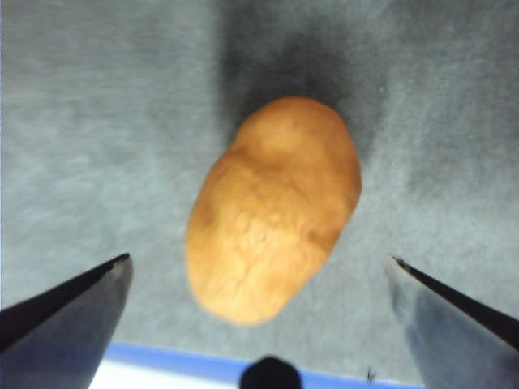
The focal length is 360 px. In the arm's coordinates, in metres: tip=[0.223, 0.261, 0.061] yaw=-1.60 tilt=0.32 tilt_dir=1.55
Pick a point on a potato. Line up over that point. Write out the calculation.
Potato: at (276, 202)
Spot straight below the gripper: (265, 263)
Offset right in the picture ≈ 0.005 m
Offset up in the picture ≈ 0.027 m
Picture right, in the arm's axes = (cos(yaw), sin(yaw)) = (cos(-1.60), sin(-1.60)) = (-0.029, -1.000)
Picture up, in the arm's axes = (-sin(yaw), cos(yaw)) = (1.000, -0.029)
Move = offset right · picture right + offset up · picture up = 0.005 · (-0.029, -1.000) + 0.027 · (1.000, -0.029) = (0.027, -0.006) m
Target = tip + move = (0.223, 0.261) + (0.027, -0.006) = (0.250, 0.255) m
Length of the move = √(0.027² + (-0.006)²) = 0.028 m
Lined up already (within 0.02 m)? 0.028 ≥ 0.02, so no
